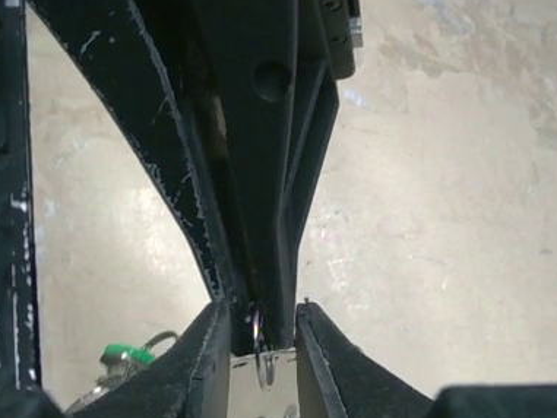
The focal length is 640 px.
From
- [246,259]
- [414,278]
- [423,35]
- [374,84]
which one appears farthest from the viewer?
[423,35]

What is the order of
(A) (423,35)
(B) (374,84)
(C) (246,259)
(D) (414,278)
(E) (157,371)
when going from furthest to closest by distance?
1. (A) (423,35)
2. (B) (374,84)
3. (D) (414,278)
4. (C) (246,259)
5. (E) (157,371)

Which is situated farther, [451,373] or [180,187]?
[451,373]

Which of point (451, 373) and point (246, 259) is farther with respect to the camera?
point (451, 373)

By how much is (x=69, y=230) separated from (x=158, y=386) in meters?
0.353

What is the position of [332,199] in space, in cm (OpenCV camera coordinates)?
(4.0, -0.8, 47.1)

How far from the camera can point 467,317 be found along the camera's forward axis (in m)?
0.454

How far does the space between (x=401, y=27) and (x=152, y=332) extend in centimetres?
34.1

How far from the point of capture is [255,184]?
14.6cm

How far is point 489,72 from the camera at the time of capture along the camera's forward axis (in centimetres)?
55.7

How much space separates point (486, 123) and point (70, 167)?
0.335 m

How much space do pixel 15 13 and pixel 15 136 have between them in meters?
0.106

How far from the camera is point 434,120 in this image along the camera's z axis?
522mm

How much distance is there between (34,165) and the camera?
0.434m

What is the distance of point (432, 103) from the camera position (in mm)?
529

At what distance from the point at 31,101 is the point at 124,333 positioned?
184 millimetres

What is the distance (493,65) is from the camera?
1.844 feet

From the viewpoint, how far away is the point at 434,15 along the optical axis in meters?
0.573

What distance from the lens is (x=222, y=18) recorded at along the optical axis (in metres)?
0.119

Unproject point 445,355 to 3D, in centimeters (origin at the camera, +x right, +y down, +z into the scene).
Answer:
(11.4, 10.0, 43.9)

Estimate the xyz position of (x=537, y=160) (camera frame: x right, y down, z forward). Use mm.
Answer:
(215, -41, 527)

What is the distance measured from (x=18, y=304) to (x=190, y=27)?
1.013ft

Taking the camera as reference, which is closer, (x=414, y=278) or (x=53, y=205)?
(x=53, y=205)
